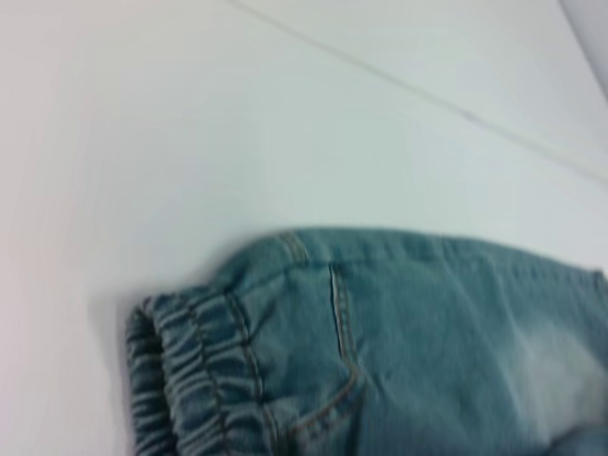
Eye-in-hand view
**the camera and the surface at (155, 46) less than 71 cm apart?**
yes

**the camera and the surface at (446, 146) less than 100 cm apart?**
yes

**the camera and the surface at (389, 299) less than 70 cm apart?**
yes

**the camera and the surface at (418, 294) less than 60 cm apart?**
yes

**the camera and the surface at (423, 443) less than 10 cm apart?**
no

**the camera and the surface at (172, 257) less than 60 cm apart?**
yes

